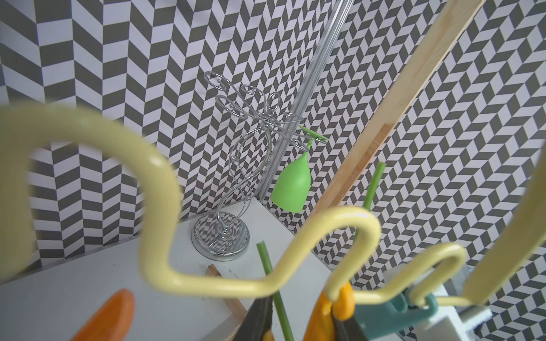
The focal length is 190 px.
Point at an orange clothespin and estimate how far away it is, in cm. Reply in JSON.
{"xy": [321, 329], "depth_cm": 6.9}
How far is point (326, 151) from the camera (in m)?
0.596
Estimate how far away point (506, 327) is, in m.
0.463
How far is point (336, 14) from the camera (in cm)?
48.6
